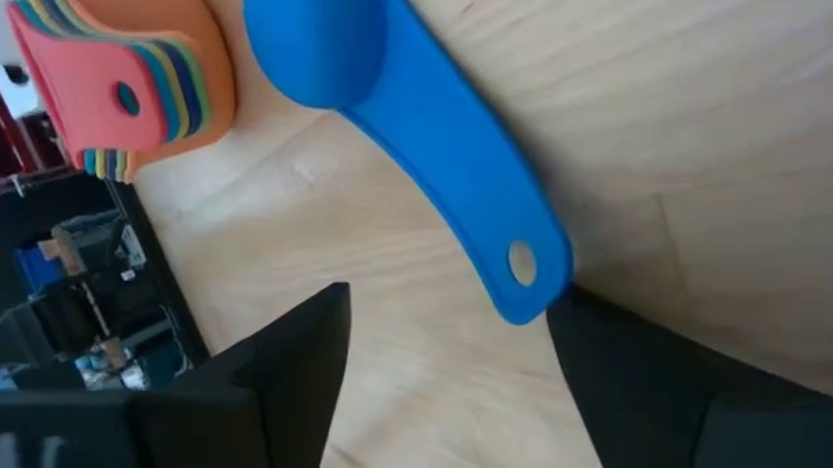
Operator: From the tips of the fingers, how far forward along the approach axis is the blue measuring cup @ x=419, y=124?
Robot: Still 10 mm.
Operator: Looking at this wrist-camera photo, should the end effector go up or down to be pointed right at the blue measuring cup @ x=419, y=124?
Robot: Up from the camera's view.
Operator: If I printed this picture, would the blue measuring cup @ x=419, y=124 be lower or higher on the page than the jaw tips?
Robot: The blue measuring cup @ x=419, y=124 is higher in the picture.
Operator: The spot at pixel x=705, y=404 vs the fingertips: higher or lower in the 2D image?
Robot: The spot at pixel x=705, y=404 is lower in the 2D image.
